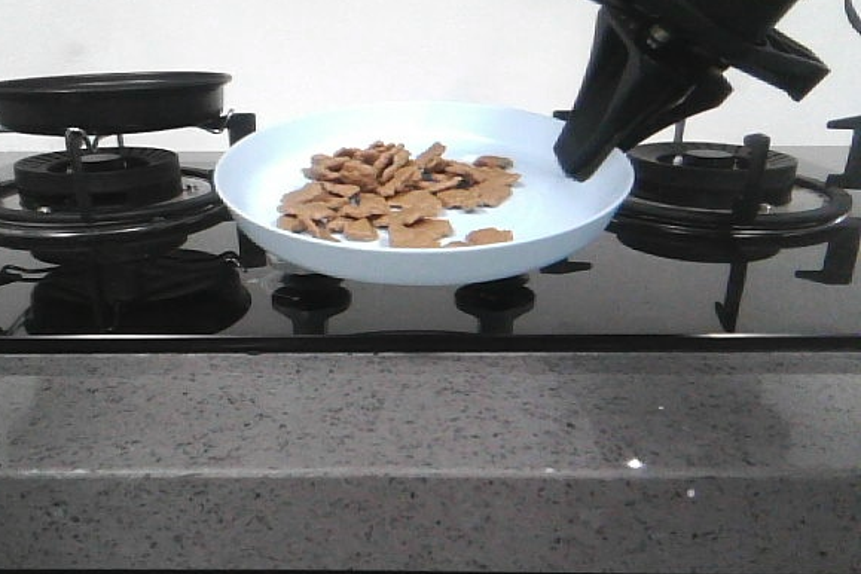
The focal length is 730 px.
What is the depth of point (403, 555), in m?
0.245
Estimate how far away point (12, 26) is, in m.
0.752
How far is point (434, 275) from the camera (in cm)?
26.2
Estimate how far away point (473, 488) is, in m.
0.234
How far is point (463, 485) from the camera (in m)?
0.234
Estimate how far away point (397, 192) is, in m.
0.328
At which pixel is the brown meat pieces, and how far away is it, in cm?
(396, 194), 32.8 cm
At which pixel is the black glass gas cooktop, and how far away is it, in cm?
(61, 247), 45.3 cm
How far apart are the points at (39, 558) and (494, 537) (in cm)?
15.4
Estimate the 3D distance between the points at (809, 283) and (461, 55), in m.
0.468
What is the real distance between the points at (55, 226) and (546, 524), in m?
0.362
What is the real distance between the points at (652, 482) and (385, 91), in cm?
62.3
